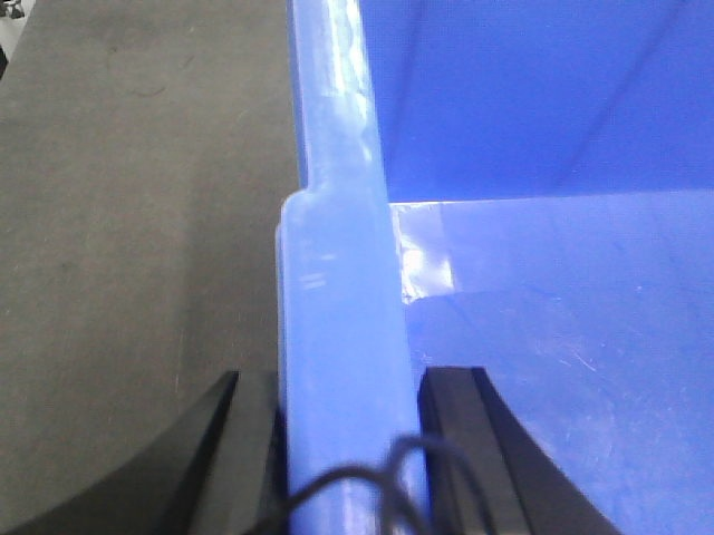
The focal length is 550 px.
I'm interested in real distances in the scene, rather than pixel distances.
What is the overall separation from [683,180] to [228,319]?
35.8cm

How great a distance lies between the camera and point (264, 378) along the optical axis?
106 mm

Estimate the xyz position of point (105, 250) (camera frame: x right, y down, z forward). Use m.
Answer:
(-0.226, 0.006, 0.527)

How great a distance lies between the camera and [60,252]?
0.521m

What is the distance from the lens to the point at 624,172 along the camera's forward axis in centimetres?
32.9

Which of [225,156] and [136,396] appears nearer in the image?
[136,396]

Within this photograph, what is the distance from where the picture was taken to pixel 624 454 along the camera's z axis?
27.3cm

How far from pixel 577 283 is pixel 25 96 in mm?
629

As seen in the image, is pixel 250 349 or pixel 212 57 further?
pixel 212 57

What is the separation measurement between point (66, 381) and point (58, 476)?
2.94 inches

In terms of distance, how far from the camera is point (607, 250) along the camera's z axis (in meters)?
0.328

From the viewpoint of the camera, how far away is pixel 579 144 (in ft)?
0.996

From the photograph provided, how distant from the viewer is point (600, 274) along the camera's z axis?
318mm

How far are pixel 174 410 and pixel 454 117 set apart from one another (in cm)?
31.3

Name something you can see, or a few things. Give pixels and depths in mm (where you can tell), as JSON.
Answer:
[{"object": "blue bin", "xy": [334, 334], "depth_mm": 98}, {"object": "thin black cable", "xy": [353, 474]}, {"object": "conveyor", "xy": [134, 223], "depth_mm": 547}]

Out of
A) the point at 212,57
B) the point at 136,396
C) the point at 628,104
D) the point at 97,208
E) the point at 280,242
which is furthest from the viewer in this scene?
the point at 212,57

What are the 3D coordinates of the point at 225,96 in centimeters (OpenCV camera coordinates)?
(-14.2, -17.8, 66.6)

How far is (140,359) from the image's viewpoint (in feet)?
1.513
